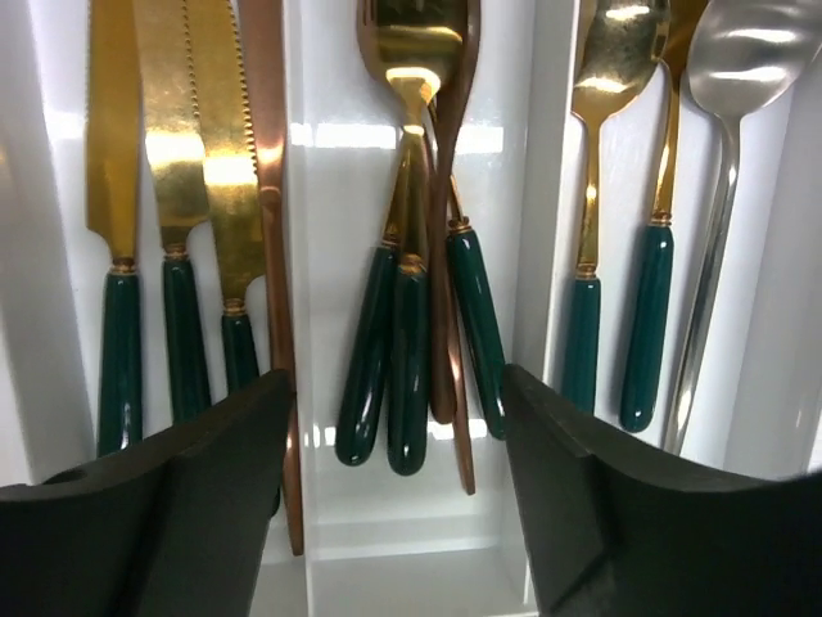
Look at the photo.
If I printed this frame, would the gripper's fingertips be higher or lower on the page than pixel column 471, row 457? higher
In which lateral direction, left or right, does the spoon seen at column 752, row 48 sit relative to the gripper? right
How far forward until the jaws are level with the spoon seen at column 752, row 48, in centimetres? 9.4
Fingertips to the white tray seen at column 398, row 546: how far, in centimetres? 10.0
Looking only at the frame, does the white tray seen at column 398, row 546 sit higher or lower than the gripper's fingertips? lower
